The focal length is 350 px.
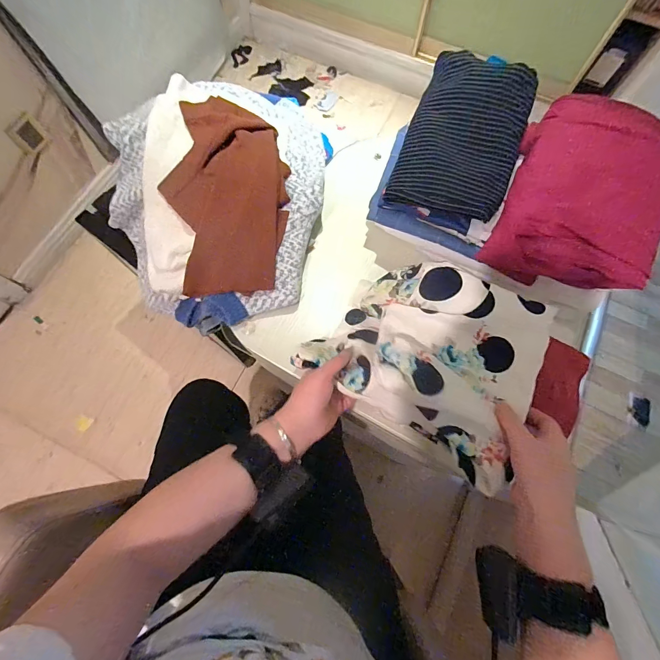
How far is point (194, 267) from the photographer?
574 mm

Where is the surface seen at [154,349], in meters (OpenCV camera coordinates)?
(-0.578, 0.066, 1.147)

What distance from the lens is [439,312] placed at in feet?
1.447

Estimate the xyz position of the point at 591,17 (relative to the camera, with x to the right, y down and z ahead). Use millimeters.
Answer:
(772, -924, 1028)

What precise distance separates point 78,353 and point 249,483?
1.064 m

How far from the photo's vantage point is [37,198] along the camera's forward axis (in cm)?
111.4

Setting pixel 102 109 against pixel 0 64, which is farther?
pixel 102 109

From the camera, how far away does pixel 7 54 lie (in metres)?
0.879

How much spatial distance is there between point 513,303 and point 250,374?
85.4cm

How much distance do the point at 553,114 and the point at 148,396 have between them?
120.2 cm

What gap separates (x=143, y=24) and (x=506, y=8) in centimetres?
114.4

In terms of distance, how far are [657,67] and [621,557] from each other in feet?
4.413

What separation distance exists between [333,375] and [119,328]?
100.6cm

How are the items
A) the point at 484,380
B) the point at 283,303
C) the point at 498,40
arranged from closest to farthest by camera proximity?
1. the point at 484,380
2. the point at 283,303
3. the point at 498,40

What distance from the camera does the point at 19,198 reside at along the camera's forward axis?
105.4cm

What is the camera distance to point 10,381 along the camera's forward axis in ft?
3.610

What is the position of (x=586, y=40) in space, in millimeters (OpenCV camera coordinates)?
(791, -892, 1074)

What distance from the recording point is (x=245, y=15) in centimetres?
142.6

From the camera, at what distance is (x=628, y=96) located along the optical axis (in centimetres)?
113.3

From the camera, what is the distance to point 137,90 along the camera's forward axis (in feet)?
3.931

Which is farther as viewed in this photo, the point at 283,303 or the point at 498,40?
the point at 498,40

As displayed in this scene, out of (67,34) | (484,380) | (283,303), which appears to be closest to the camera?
(484,380)

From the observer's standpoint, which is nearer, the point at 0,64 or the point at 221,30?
the point at 0,64
